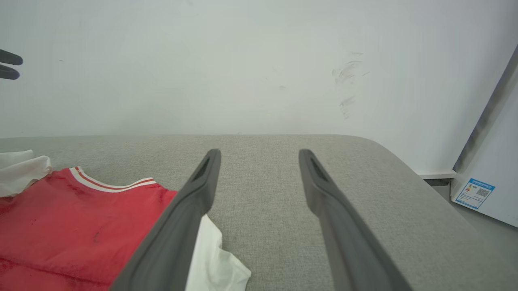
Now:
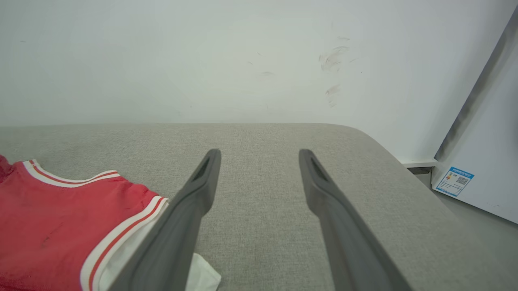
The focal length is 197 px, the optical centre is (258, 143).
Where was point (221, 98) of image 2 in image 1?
[239, 110]
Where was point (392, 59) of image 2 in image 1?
[405, 72]
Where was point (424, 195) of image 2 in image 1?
[440, 205]
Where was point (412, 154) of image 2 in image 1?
[429, 165]
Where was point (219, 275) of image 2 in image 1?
[250, 272]
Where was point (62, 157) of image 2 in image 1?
[101, 165]
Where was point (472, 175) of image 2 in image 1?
[492, 187]
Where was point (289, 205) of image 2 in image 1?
[308, 211]
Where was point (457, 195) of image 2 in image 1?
[478, 207]
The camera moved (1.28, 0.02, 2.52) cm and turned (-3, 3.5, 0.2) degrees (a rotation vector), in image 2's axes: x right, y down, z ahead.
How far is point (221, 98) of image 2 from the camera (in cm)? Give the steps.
In image 1: (239, 110)
Lens distortion: small
Without the rotation = (239, 110) rotated by (3, -3.5, -0.2) degrees = (226, 99)
Parallax in x = 226 - 221 = 5 px, too small to triangulate
Estimated depth ≈ 59.6 cm
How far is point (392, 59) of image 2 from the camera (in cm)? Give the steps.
In image 1: (405, 72)
Lens distortion: small
Without the rotation = (405, 72) rotated by (3, -3.5, -0.2) degrees = (389, 63)
Parallax in y = 63 - 59 = 4 px, too small to triangulate
Estimated depth ≈ 58.4 cm
